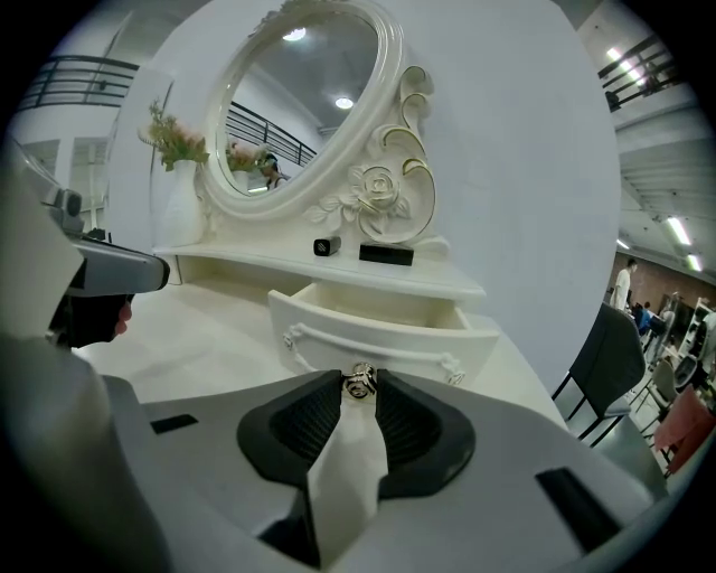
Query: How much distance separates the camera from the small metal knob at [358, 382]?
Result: ~0.102 m.
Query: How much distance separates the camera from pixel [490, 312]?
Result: ~0.282 m.
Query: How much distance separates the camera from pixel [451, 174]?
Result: ~0.234 m.
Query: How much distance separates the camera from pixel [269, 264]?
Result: ~0.176 m.
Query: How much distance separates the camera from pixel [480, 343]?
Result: ~0.100 m.
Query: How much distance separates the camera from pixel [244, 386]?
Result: ~0.117 m.
